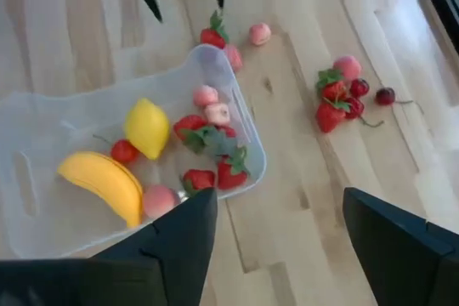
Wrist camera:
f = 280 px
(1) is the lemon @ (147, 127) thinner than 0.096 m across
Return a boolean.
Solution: True
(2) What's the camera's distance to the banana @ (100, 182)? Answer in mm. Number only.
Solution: 255
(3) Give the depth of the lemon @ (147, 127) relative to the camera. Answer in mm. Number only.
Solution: 267
